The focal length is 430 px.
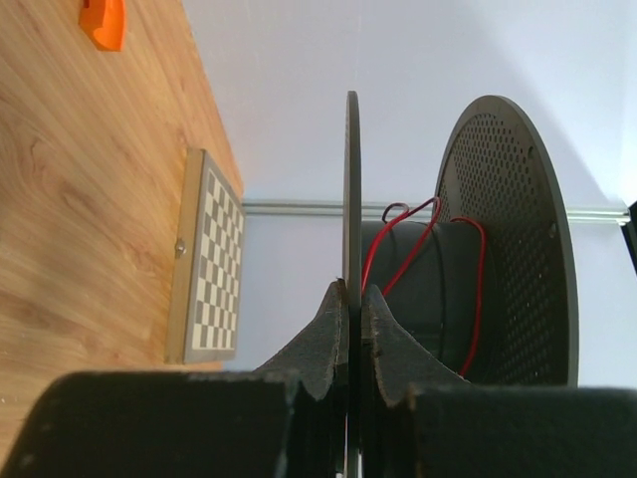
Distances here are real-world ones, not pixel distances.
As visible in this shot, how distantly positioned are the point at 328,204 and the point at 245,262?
0.769ft

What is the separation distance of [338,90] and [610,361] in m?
0.795

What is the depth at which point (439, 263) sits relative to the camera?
0.652ft

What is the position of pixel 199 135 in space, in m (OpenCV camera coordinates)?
(-0.176, -0.155, 0.667)

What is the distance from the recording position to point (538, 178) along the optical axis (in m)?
0.142

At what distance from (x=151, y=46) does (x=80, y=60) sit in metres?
0.148

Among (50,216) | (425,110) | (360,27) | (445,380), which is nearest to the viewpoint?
(445,380)

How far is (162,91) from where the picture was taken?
0.526 metres

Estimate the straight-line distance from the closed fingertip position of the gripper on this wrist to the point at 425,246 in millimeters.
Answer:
70

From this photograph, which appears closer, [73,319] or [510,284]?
[510,284]

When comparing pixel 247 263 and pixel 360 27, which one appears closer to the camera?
pixel 360 27

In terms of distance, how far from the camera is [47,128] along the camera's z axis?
323 millimetres

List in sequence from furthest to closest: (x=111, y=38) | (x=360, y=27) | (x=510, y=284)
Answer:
(x=360, y=27)
(x=111, y=38)
(x=510, y=284)

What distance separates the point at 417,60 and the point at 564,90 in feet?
0.861

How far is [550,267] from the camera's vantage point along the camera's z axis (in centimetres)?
13.1

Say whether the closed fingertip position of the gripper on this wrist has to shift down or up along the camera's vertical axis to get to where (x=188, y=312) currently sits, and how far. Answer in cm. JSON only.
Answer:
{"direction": "down", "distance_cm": 7.4}

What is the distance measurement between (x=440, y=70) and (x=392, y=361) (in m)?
0.670

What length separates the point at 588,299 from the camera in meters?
0.917

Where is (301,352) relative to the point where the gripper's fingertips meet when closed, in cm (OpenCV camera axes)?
(-1.7, 0.4, -6.0)

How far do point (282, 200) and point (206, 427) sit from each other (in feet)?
3.288

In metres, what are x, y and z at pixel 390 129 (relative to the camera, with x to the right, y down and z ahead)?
(0.136, -0.202, 0.792)

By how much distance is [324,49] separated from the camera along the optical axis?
63.6cm

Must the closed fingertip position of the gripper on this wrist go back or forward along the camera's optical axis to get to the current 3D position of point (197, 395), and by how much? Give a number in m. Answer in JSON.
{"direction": "back", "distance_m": 0.114}

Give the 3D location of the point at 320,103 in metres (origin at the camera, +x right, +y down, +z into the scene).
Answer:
(0.006, -0.231, 0.738)

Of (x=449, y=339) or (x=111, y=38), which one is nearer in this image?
(x=449, y=339)

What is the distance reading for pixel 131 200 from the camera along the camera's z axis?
0.454 metres

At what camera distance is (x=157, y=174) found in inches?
20.38
